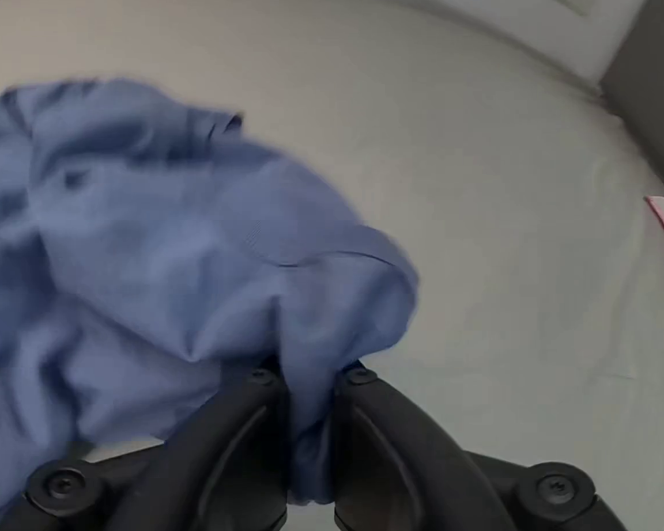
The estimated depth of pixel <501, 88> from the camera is 0.47 meters.
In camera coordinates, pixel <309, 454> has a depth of 0.09 meters.
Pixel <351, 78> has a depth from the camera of 0.35 meters.
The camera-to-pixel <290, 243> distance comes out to 0.12 meters.
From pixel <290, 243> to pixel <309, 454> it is 0.08 meters.
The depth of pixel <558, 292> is 0.25 meters.
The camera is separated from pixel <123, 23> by 0.33 meters.
